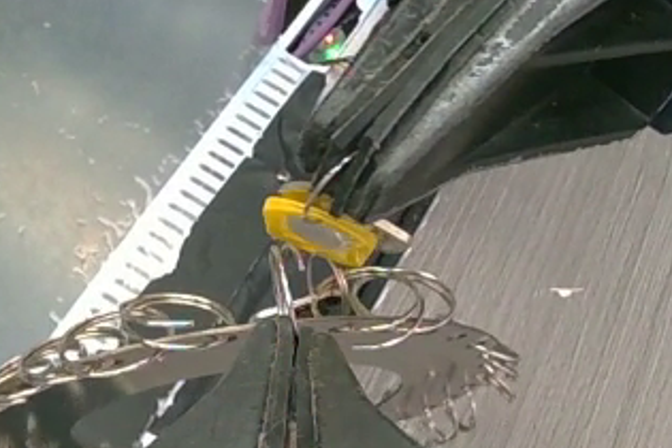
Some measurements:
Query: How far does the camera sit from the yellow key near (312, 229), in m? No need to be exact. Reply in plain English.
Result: Along the camera's viewing axis, the yellow key near (312, 229) is 0.14 m out.
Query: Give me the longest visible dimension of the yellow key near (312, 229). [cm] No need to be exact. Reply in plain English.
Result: The overall length of the yellow key near (312, 229) works out to 2 cm.
